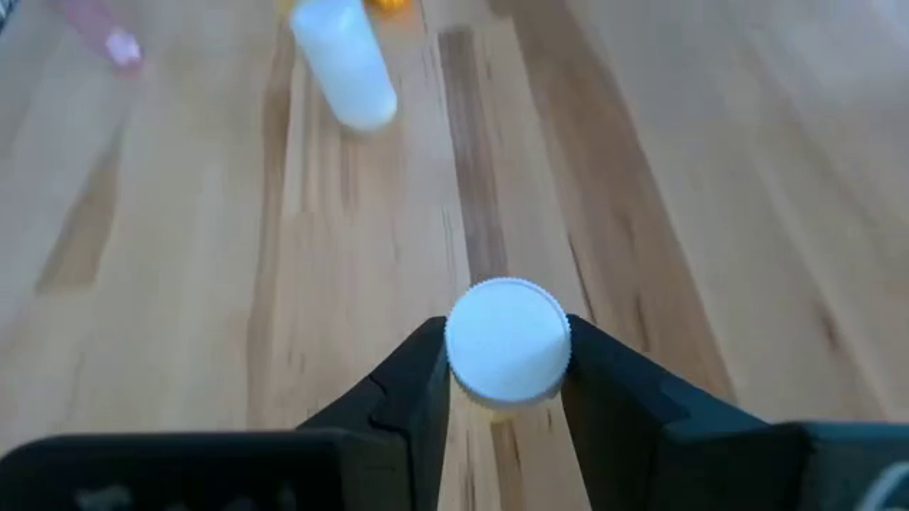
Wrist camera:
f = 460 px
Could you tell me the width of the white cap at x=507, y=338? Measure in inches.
1.0
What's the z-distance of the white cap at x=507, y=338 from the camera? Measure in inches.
3.7
